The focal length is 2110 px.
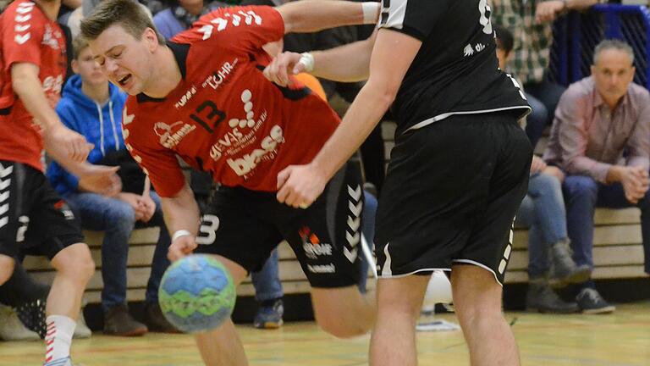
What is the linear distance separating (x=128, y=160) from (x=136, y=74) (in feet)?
21.3

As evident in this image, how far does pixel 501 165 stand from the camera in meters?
6.91

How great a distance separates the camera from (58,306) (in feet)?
34.4

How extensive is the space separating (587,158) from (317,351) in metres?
4.65

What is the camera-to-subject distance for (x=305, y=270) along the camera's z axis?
8.89 meters

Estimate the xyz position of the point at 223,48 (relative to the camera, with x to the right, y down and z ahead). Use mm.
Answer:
(-391, -518, 8156)

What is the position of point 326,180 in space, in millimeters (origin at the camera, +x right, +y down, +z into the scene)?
(4, -9, 6629)

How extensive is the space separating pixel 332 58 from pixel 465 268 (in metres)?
1.26

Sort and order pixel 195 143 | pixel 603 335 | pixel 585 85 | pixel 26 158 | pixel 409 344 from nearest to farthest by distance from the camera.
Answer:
pixel 409 344 < pixel 195 143 < pixel 26 158 < pixel 603 335 < pixel 585 85

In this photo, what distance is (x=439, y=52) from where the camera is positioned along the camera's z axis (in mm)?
6832

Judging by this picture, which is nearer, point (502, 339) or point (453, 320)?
point (502, 339)

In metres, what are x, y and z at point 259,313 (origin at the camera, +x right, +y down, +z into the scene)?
(-0.46, 0.92, 14.88)

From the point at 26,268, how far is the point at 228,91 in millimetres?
6440

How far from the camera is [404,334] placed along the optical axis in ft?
22.2

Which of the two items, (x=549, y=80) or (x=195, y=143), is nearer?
(x=195, y=143)

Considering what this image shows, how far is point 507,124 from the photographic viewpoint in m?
6.95

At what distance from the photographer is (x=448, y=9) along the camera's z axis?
21.9 ft

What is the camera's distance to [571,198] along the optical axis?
16406mm

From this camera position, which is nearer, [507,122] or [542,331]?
[507,122]

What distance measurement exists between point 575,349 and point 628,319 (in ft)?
10.4

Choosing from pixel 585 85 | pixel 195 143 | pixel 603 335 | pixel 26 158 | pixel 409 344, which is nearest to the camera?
pixel 409 344

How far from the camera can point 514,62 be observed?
17.2 metres

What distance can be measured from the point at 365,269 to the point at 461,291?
26.7 feet
